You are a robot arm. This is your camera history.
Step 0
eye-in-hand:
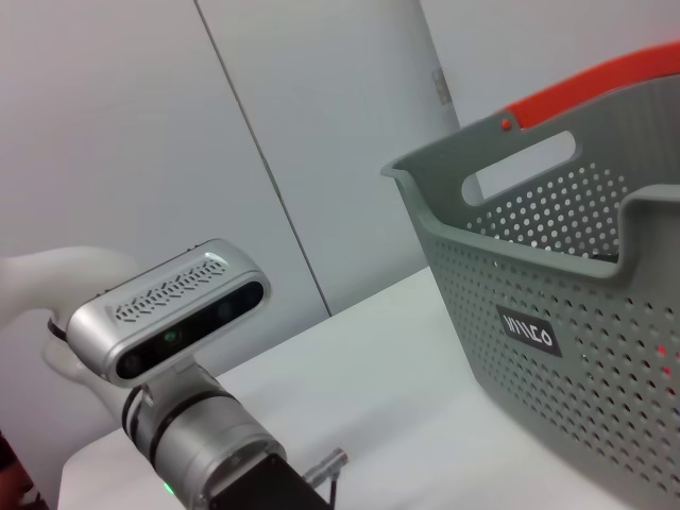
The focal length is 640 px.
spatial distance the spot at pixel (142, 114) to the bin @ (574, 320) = 60.8 cm
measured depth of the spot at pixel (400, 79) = 85.7 cm
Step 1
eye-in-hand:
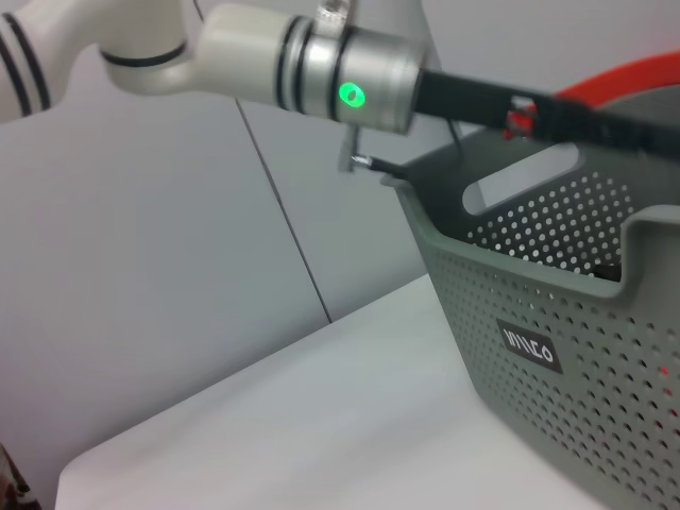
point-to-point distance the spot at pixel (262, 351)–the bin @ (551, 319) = 58.3 cm
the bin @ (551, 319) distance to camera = 31.8 cm
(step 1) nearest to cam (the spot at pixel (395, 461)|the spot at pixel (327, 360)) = the spot at pixel (395, 461)
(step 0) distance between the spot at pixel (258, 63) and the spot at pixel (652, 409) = 64.6 cm
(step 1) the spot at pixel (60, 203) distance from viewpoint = 75.0 cm
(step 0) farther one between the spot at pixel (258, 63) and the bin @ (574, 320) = the spot at pixel (258, 63)
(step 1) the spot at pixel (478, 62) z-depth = 76.7 cm
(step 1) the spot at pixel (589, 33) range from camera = 60.0 cm
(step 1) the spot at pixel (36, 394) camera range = 77.4 cm
